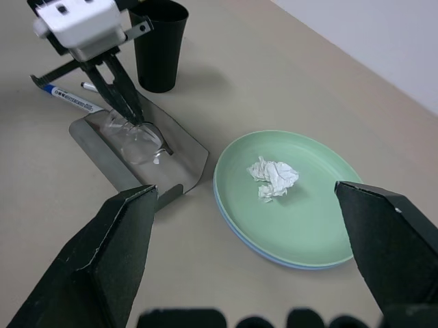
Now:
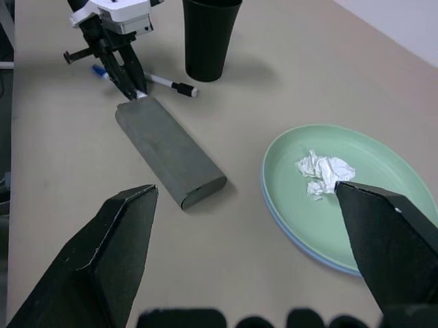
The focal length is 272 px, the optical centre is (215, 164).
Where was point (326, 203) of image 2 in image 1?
[277, 205]
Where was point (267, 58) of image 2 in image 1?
[219, 66]
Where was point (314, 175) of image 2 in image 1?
[264, 179]
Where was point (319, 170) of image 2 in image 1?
[268, 174]
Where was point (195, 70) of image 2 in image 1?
[148, 82]
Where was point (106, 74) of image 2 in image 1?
[54, 89]
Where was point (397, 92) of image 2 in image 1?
[339, 95]
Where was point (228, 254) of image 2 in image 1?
[185, 261]
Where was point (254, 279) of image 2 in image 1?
[210, 282]
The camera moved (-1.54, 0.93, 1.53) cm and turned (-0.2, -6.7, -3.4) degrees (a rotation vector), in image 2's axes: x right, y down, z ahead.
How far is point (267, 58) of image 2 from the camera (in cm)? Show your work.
Match in image 1: (219, 66)
Lens distortion: small
Without the rotation = (219, 66) rotated by (0.2, 6.7, 3.4) degrees = (257, 65)
Disparity in x = 257 - 267 = -10 px
Pixels from centre = 257 - 215 = 42 px
Depth = (focal length * move right - pixels from centre * move ahead) / disparity = (272 * (-1.54) - 42 * 1.53) / (-10) = (-418.88 - 64.26) / (-10) = -483.14 / (-10) = 48.3 cm
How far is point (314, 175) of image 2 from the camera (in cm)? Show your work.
Match in image 1: (264, 179)
Lens distortion: small
Without the rotation = (264, 179) rotated by (0.2, 6.7, 3.4) degrees = (297, 182)
Disparity in x = 297 - 314 = -17 px
Pixels from centre = 297 - 215 = 82 px
Depth = (focal length * move right - pixels from centre * move ahead) / disparity = (272 * (-1.54) - 82 * 1.53) / (-17) = (-418.88 - 125.46) / (-17) = -544.34 / (-17) = 32.0 cm
